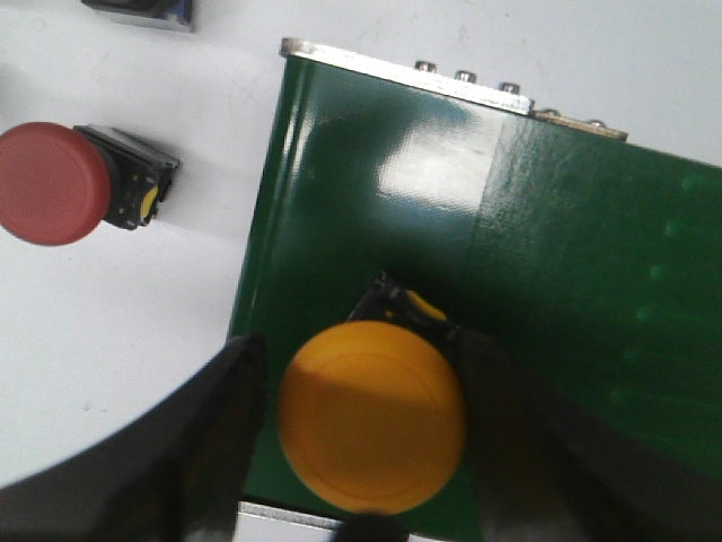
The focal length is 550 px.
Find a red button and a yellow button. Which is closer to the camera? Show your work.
Red button: pixel (53, 174), depth ≈ 17.0 cm
Yellow button: pixel (372, 407), depth ≈ 11.5 cm
Comparison: 11.5 < 17.0
Closer to the camera: yellow button
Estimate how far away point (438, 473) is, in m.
0.114
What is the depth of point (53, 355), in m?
0.257
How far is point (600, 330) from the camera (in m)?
0.191
